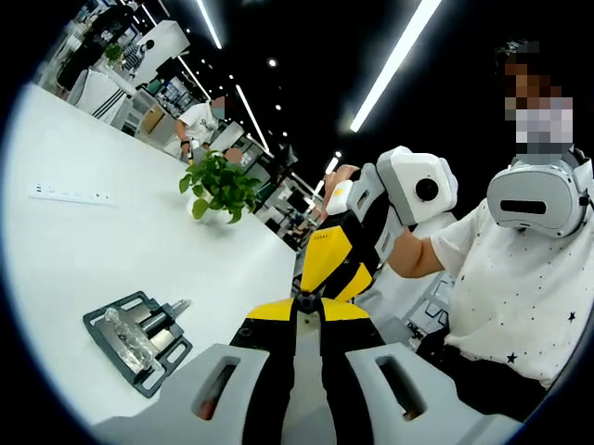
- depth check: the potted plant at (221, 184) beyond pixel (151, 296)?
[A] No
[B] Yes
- [B]
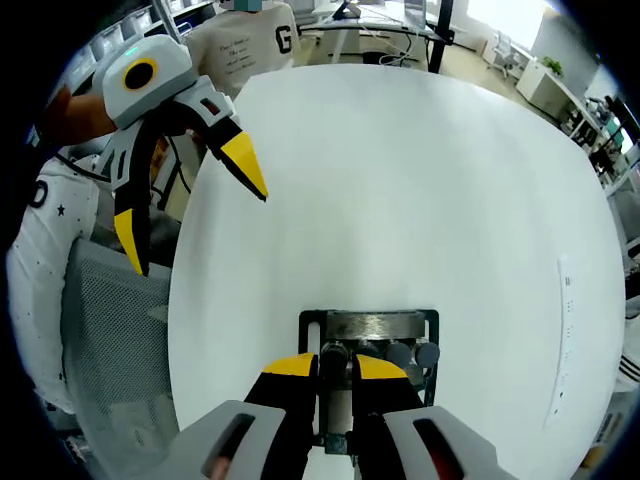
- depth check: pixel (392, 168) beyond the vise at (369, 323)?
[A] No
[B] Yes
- [B]
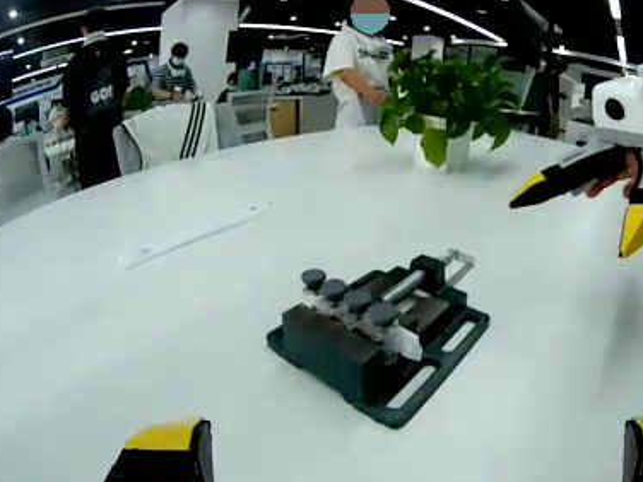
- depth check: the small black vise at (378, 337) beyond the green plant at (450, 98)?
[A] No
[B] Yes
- [A]
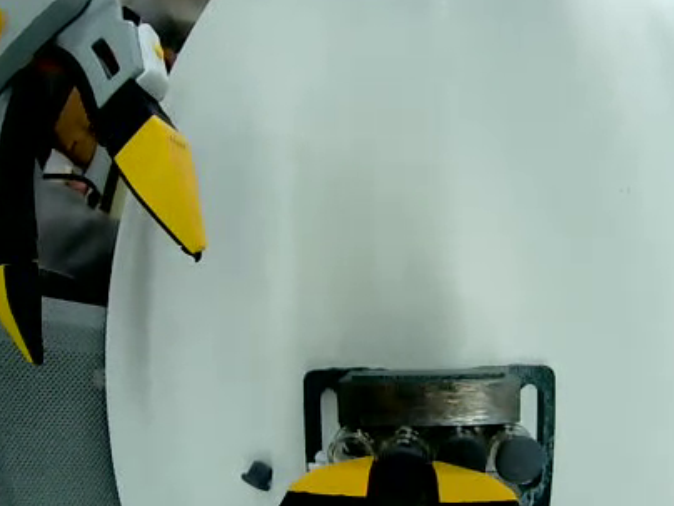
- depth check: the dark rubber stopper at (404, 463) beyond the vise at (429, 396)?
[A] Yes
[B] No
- [B]
